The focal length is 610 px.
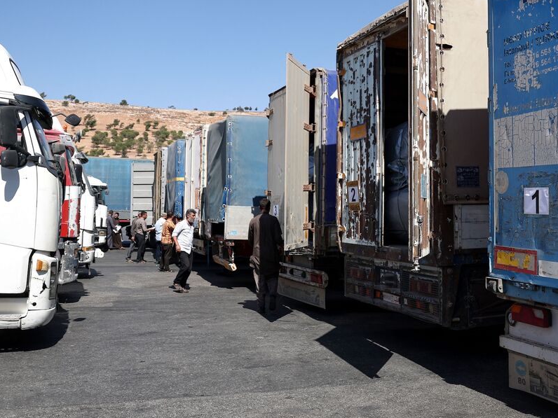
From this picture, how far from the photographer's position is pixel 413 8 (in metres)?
5.21

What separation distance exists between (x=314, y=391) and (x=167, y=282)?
9.19m

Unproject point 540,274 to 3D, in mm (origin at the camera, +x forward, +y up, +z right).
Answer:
(4290, -480, 1903)

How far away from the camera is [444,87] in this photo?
5750 millimetres

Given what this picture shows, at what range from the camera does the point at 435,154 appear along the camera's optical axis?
5.68 m

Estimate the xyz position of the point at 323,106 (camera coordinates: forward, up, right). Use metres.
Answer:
(9.14, 1.55, 0.68)

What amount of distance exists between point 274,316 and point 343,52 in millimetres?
4056

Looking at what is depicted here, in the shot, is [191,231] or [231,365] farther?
[191,231]

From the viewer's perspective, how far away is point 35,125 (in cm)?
696

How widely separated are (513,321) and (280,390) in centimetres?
209

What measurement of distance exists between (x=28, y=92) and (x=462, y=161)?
477 centimetres

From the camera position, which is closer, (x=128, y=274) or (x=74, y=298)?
(x=74, y=298)

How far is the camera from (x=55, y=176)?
6.96 meters

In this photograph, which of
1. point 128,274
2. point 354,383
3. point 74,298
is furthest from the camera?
point 128,274

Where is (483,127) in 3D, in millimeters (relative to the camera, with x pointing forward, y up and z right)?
(5936, 821, 2043)

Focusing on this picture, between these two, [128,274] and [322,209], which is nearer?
[322,209]

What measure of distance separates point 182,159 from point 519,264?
1458 centimetres

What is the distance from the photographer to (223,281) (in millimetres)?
14332

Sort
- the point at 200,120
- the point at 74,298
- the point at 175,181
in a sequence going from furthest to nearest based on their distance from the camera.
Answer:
the point at 200,120
the point at 175,181
the point at 74,298

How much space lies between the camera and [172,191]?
755 inches

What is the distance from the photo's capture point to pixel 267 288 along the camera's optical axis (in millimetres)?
9596

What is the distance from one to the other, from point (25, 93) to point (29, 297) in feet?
7.24

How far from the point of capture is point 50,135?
10917mm
